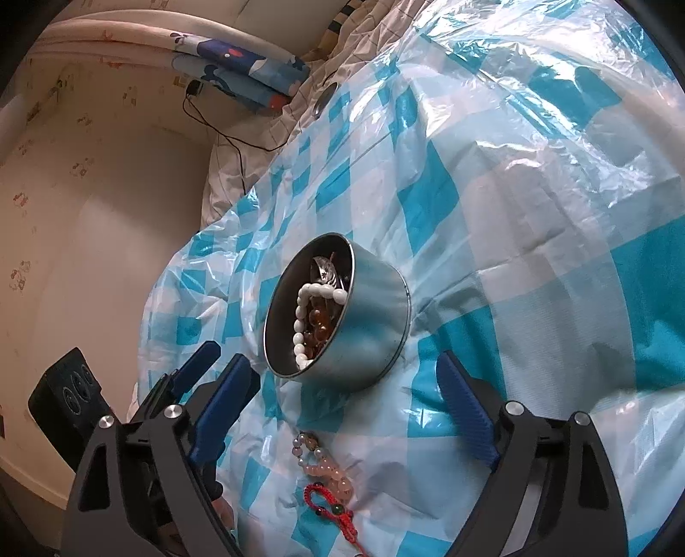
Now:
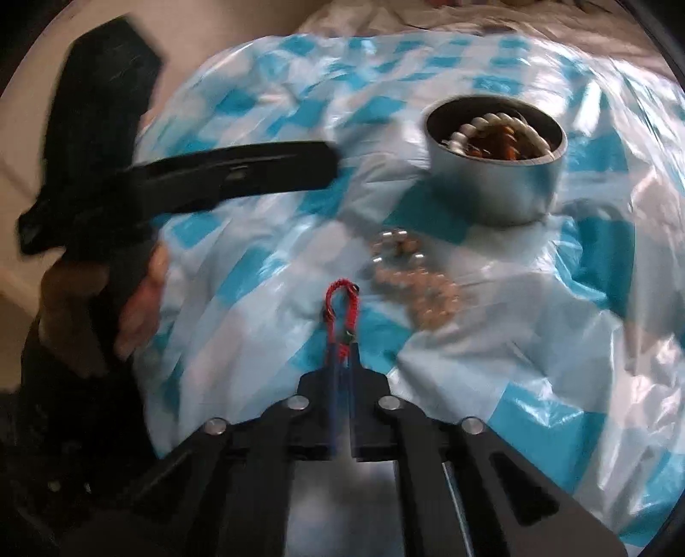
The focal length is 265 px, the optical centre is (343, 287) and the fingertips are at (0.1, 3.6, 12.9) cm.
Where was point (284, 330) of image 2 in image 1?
[282, 518]
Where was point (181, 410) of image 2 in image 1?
out of view
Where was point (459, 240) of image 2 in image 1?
[337, 425]
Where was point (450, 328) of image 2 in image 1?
[354, 501]
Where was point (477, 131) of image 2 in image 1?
[303, 317]
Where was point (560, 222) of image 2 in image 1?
[417, 345]
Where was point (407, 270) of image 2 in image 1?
[318, 462]
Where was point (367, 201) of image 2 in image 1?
[286, 404]
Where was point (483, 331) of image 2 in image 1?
[375, 498]
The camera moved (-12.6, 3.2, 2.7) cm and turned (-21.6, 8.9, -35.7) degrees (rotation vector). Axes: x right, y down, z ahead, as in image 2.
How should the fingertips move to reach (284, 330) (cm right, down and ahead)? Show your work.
In image 1: (282, 518)
Lens distortion: too large to triangulate
Depth ~ 16.3 cm
Right of the camera ~ -3.8 cm
Down from the camera ~ 2.7 cm
From the fingertips = (right, down, depth) - fingertips = (-3.8, 2.7, 16.3) - (0.1, 3.6, 12.9) = (-3.9, -0.9, 3.4) cm
Between the fingers? no
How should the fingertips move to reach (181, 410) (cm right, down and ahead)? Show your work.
In image 1: out of view, so can't triangulate
Depth ~ 14.6 cm
Right of the camera ~ -11.5 cm
Down from the camera ~ 8.7 cm
From the fingertips = (right, down, depth) - fingertips = (-11.5, 8.7, 14.6) - (0.1, 3.6, 12.9) = (-11.6, 5.1, 1.7) cm
Between the fingers? no
